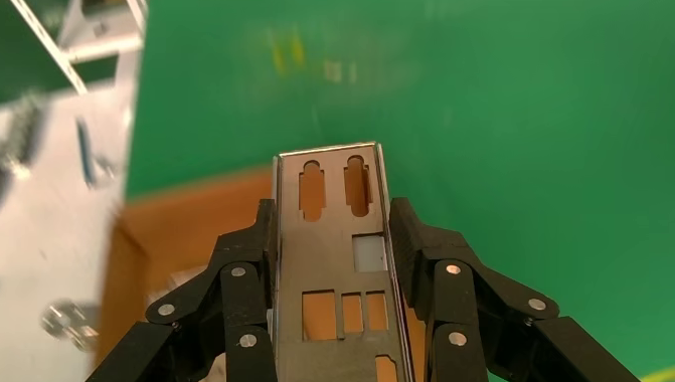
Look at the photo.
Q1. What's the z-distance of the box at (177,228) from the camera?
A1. 12.3 inches

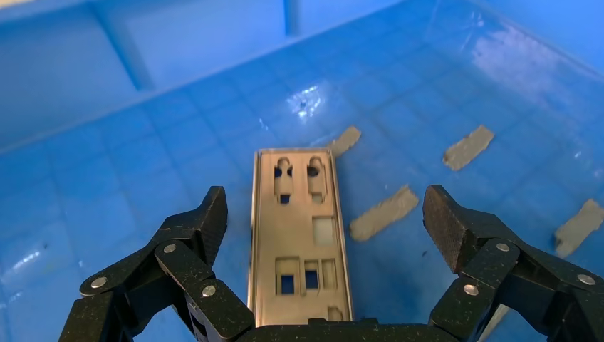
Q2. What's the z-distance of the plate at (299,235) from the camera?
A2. 6.0 inches

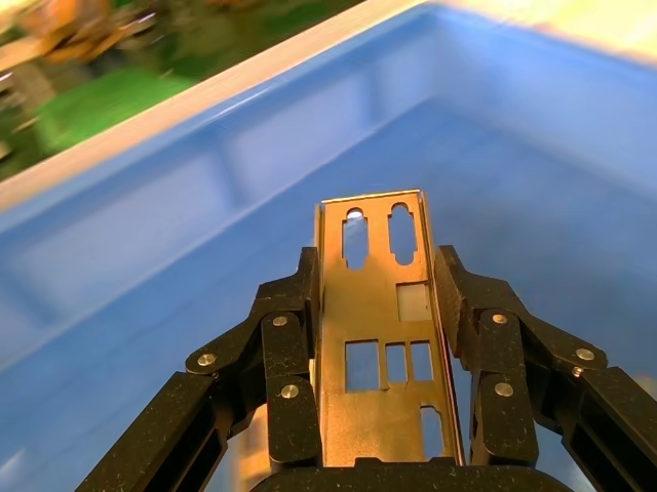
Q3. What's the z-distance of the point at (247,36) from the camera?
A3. 83.6 inches

